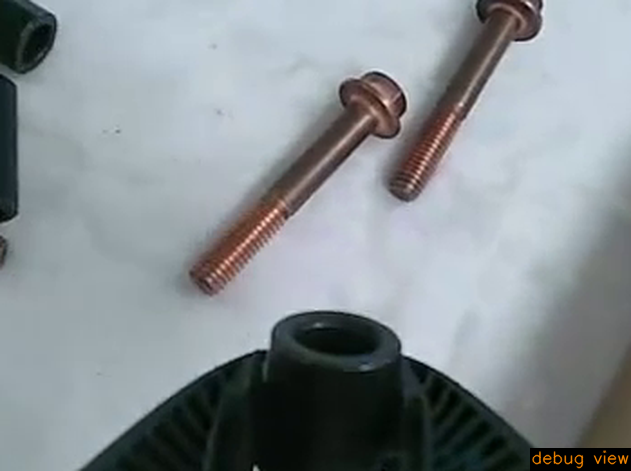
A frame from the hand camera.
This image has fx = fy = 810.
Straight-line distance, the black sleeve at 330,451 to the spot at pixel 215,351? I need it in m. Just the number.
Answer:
0.094
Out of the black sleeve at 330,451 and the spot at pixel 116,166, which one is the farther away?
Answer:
spot at pixel 116,166
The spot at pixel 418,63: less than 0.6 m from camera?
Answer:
Yes.
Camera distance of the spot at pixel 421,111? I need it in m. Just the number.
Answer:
0.240
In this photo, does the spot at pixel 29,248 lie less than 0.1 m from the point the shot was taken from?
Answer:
No.
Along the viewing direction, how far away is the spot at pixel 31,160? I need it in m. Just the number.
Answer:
0.216
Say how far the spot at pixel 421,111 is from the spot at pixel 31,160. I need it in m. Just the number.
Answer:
0.109
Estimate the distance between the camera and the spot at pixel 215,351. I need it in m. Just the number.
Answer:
0.208
